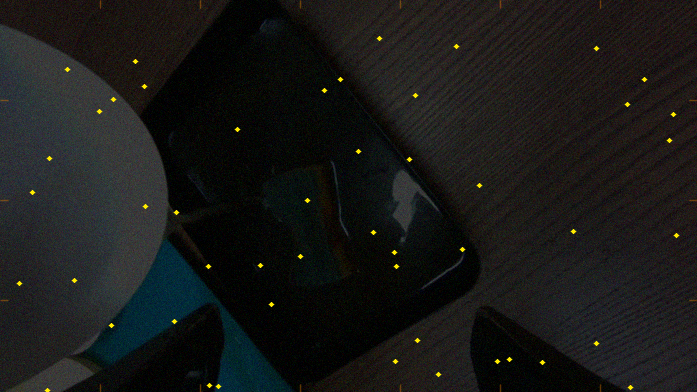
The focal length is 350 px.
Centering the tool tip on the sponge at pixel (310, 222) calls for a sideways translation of 29 mm to the left.
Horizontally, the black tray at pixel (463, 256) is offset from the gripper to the right.
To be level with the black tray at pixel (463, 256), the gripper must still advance 153 mm.
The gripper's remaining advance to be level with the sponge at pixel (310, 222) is 176 mm.
